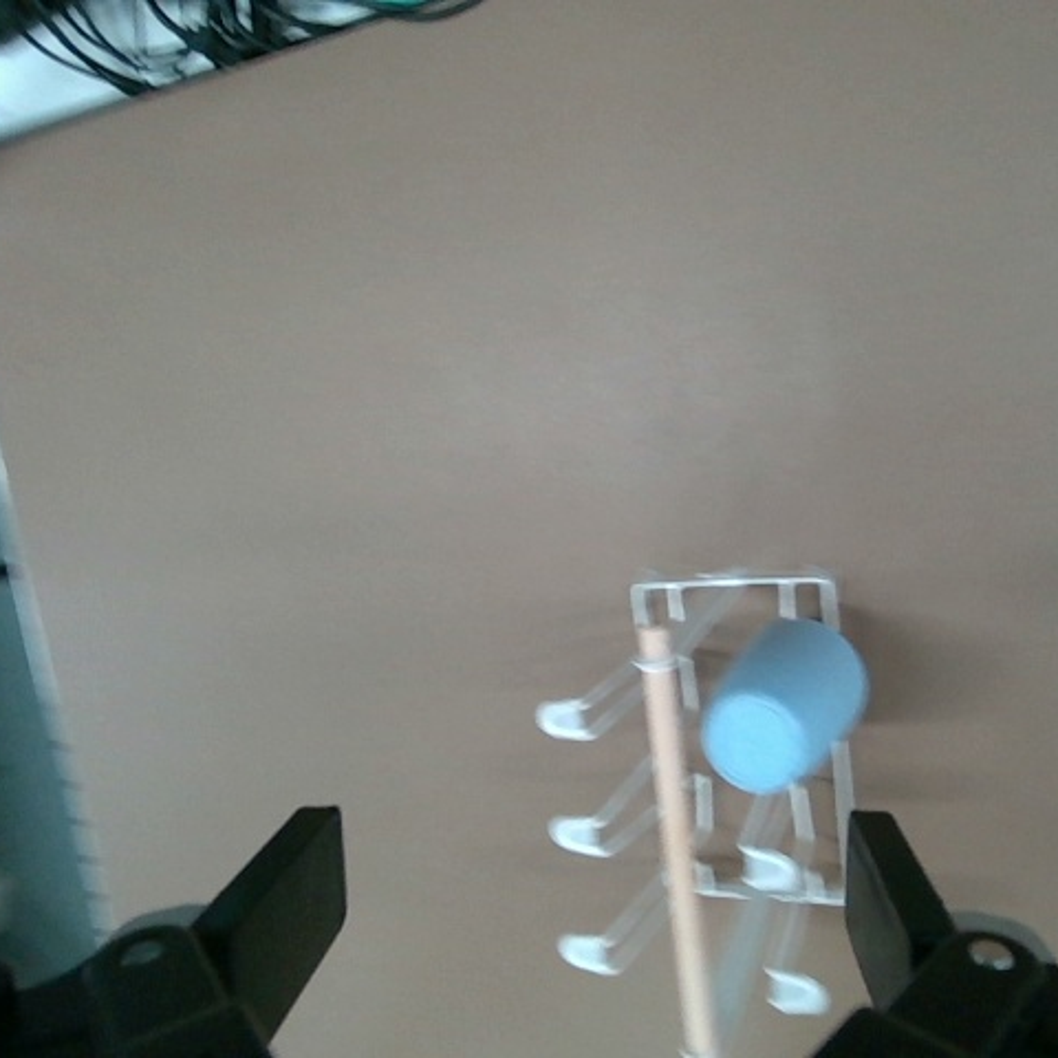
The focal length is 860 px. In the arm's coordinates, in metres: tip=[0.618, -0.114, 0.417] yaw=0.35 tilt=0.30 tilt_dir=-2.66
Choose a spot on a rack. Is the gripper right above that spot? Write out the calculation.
Rack: at (735, 591)
Where the gripper would land: (817, 553)
Gap right in the image ≈ -0.055 m
Gap up in the image ≈ -0.028 m
Image right, in the arm's axes = (cos(yaw), sin(yaw)) = (cos(0.35), sin(0.35)) = (0.939, 0.343)
Image up, in the arm's axes = (-sin(yaw), cos(yaw)) = (-0.343, 0.939)
Move = gap right × image right + gap up × image up = -0.055 × (0.939, 0.343) + (-0.028) × (-0.343, 0.939) = (-0.042, -0.045) m
New position = tip + move = (0.618, -0.114) + (-0.042, -0.045) = (0.576, -0.159) m
Length of the move = √((-0.042)² + (-0.045)²) = 0.062 m
Lined up (within 0.02 m)? 0.062 ≥ 0.02, so no
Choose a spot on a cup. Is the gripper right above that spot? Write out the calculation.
Cup: at (785, 706)
Where the gripper would land: (817, 553)
Gap right in the image ≈ 0.001 m
Gap up in the image ≈ -0.053 m
Image right, in the arm's axes = (cos(yaw), sin(yaw)) = (cos(0.35), sin(0.35)) = (0.939, 0.343)
Image up, in the arm's axes = (-sin(yaw), cos(yaw)) = (-0.343, 0.939)
Move = gap right × image right + gap up × image up = 0.001 × (0.939, 0.343) + (-0.053) × (-0.343, 0.939) = (0.019, -0.049) m
New position = tip + move = (0.618, -0.114) + (0.019, -0.049) = (0.637, -0.163) m
Length of the move = √(0.019² + (-0.049)²) = 0.053 m
Lined up (within 0.02 m)? 0.053 ≥ 0.02, so no
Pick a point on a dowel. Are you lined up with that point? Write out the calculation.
Dowel: at (675, 884)
Where the gripper would land: (817, 553)
Gap right in the image ≈ -0.052 m
Gap up in the image ≈ -0.146 m
Image right, in the arm's axes = (cos(yaw), sin(yaw)) = (cos(0.35), sin(0.35)) = (0.939, 0.343)
Image up, in the arm's axes = (-sin(yaw), cos(yaw)) = (-0.343, 0.939)
Move = gap right × image right + gap up × image up = -0.052 × (0.939, 0.343) + (-0.146) × (-0.343, 0.939) = (0.001, -0.155) m
New position = tip + move = (0.618, -0.114) + (0.001, -0.155) = (0.619, -0.269) m
Length of the move = √(0.001² + (-0.155)²) = 0.155 m
Lined up (within 0.02 m)? 0.155 ≥ 0.02, so no
